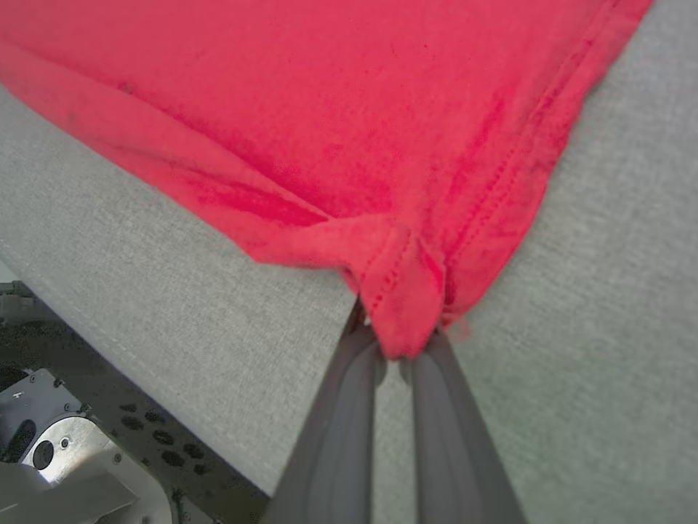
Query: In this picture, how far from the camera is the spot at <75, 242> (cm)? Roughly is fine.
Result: 17 centimeters
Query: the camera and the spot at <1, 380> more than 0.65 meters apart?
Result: No
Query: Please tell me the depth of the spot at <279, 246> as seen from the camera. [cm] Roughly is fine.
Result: 13 centimeters
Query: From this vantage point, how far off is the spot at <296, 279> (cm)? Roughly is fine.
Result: 13 centimeters
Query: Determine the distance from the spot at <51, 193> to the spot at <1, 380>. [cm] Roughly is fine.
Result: 31 centimeters
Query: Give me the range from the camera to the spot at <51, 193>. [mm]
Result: 175 millimeters
